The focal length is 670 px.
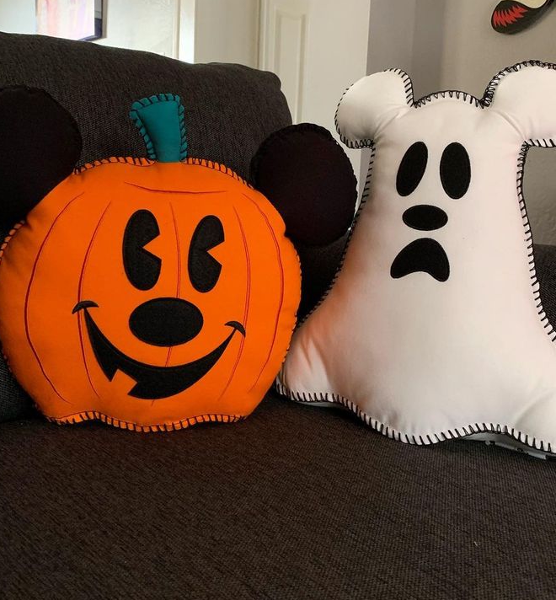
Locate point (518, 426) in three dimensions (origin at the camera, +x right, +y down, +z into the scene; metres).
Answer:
(0.25, 0.13, 0.70)

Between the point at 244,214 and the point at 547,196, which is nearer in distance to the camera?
the point at 244,214

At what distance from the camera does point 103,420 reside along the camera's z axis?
0.74 meters

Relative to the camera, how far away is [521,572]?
50 cm

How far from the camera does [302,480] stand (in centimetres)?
63

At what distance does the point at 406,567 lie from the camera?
50cm

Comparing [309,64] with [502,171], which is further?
[309,64]

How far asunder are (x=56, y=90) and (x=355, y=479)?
56 centimetres

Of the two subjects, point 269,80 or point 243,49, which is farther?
point 243,49

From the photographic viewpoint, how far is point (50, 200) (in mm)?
707

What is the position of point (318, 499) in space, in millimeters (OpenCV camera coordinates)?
(36, 175, 593)

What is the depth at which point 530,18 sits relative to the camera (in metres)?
2.11

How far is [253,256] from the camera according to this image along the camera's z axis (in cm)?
75

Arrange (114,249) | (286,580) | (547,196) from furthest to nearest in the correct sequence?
(547,196) > (114,249) > (286,580)

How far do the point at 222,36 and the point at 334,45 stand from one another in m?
0.40

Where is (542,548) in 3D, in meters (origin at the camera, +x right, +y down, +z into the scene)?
(0.21, 0.20, 0.54)

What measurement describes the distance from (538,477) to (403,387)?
0.16 meters

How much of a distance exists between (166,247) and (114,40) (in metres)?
2.72

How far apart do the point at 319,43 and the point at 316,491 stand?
209cm

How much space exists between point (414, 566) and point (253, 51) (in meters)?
2.25

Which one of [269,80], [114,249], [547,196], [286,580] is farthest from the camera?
[547,196]

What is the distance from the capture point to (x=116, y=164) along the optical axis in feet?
2.45

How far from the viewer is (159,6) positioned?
2680 mm
